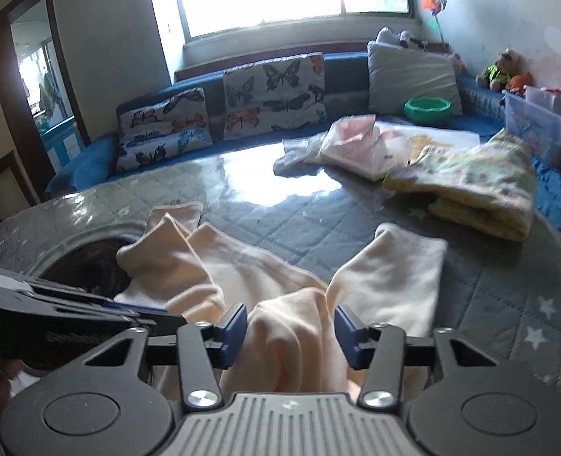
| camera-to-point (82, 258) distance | 0.37 m |
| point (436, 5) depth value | 1.41 m |
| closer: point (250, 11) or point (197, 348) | point (197, 348) |
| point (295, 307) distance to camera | 0.16 m |
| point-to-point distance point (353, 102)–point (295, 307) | 1.79 m |
